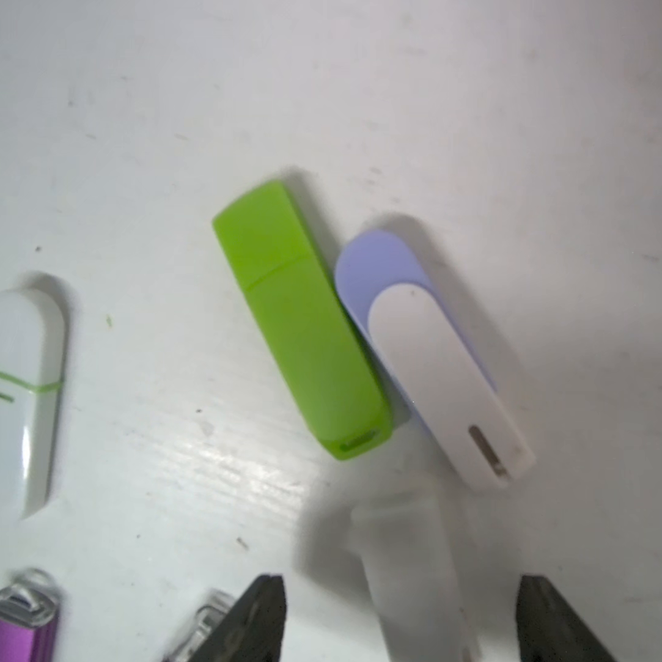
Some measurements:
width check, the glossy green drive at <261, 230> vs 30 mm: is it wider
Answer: no
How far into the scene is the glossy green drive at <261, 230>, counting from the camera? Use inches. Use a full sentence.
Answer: The glossy green drive at <261, 230> sits 3.4 in from the camera.
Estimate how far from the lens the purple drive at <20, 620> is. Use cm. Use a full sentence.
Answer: From the lens, the purple drive at <20, 620> is about 11.0 cm away.
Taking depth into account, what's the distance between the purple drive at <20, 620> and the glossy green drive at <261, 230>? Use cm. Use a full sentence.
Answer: In the real scene, the purple drive at <20, 620> and the glossy green drive at <261, 230> are separated by 11.8 cm, point to point.
